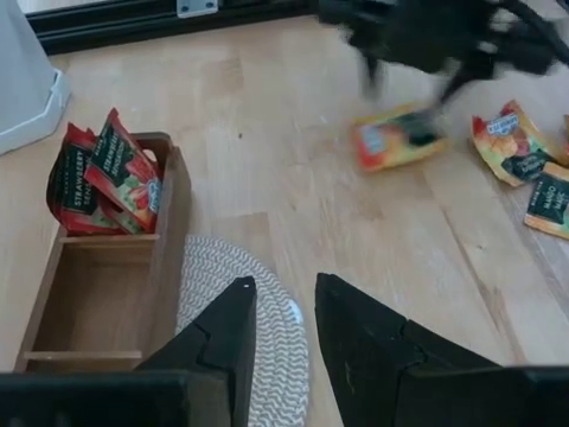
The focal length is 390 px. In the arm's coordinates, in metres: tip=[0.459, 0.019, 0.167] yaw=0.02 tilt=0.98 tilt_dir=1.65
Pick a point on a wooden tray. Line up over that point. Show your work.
Wooden tray: at (42, 320)
Spot straight below the gripper: (288, 399)
Error right in the picture: about -0.144 m
Error up in the picture: about 0.036 m
Picture right, in the arm's axes = (cos(yaw), sin(yaw)) = (cos(0.02), sin(0.02)) = (1.000, 0.020)
Picture up, in the arm's axes = (-sin(yaw), cos(yaw)) = (-0.020, 1.000)
Move = error right * picture right + error up * picture up = -0.144 * (1.000, 0.020) + 0.036 * (-0.020, 1.000) = (-0.145, 0.033) m
Target = tip + move = (0.459, 0.019) + (-0.145, 0.033) = (0.314, 0.052) m
Distance to move = sqrt((-0.145)^2 + 0.033^2) = 0.149 m
Lined up before moving (within 0.02 m)? 0.149 >= 0.02, so no
